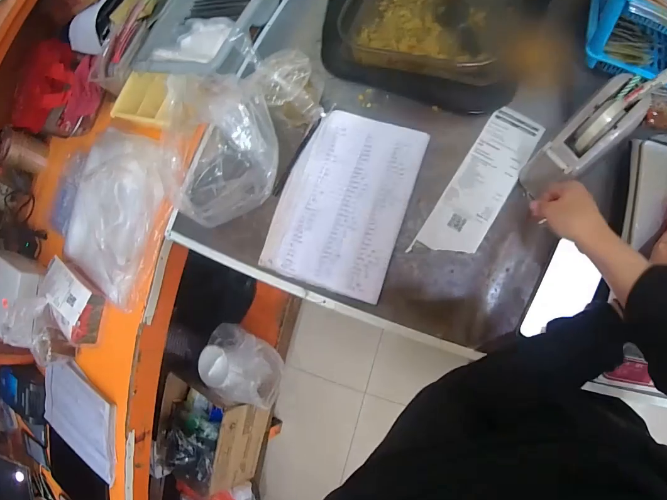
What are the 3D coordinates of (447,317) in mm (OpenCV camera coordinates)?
(144, 88, 478)

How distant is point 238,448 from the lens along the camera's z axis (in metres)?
1.051

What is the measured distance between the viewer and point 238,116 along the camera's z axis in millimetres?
449

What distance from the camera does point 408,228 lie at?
512 mm

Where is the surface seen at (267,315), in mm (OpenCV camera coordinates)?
(-221, 213, 1254)

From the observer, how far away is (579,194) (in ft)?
1.044

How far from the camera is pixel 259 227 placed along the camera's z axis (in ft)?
1.896

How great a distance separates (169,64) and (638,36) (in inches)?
30.26

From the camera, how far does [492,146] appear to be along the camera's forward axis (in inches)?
19.31

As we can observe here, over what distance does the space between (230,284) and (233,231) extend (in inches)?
29.99

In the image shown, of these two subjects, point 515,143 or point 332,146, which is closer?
point 515,143

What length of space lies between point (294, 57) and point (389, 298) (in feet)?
1.160

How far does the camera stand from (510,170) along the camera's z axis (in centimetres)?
48.0

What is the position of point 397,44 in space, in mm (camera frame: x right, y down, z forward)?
(86, -323, 544)

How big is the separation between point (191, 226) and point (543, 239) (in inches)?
21.33

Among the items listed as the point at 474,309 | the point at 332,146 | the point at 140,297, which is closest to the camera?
the point at 474,309

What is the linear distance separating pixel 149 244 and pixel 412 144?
1.558ft

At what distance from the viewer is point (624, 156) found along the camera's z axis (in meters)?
0.406

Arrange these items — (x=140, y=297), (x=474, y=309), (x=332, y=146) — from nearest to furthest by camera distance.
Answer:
(x=474, y=309) → (x=332, y=146) → (x=140, y=297)

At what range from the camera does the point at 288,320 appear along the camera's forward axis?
1256 mm

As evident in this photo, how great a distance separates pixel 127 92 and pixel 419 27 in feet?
1.898

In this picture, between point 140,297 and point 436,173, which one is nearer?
point 436,173
